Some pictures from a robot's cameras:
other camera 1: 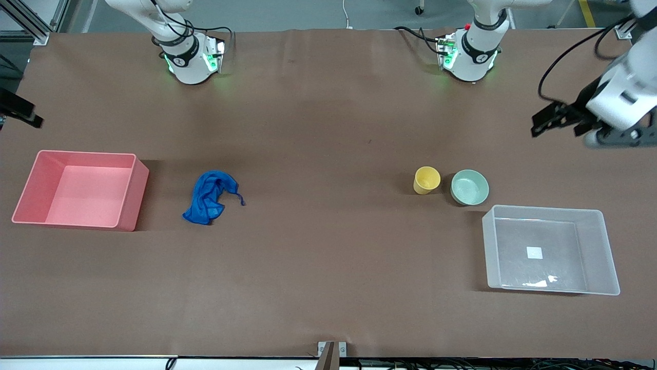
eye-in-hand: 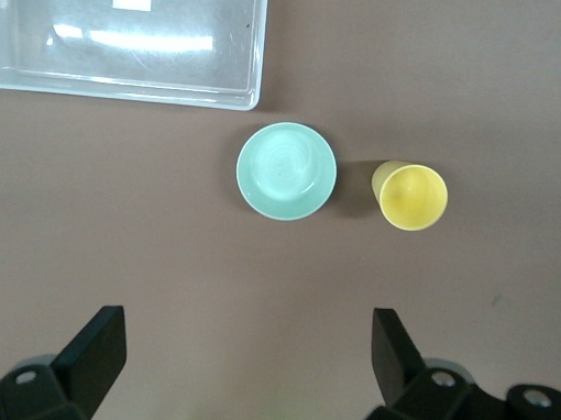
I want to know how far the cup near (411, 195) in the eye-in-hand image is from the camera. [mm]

542 mm

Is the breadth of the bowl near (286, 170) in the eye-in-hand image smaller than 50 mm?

No

